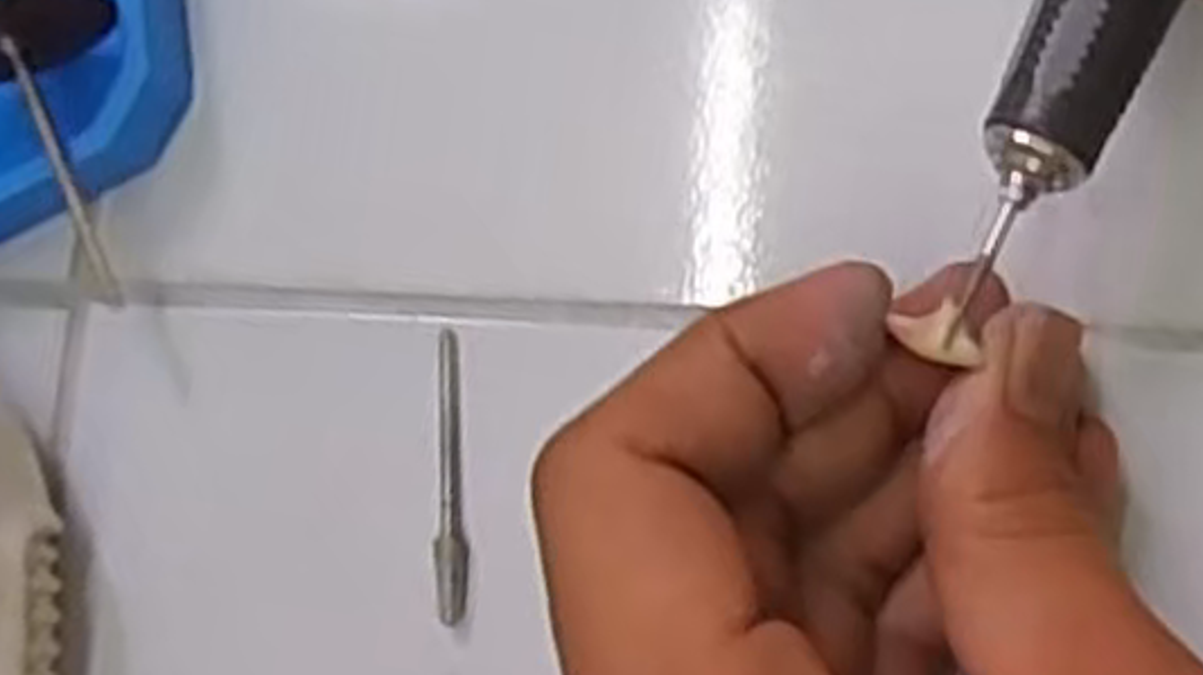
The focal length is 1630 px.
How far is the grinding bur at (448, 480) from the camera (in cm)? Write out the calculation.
Endpoints: (452, 330), (450, 632)
Actual size ≈ 4.6 cm
Size in pixels = √((452 − 450)² + (632 − 330)²) = 302 px
Distance = focal length × actual size ÷ size in pixels = 1630 × 4.6 ÷ 302 = 24.8 cm
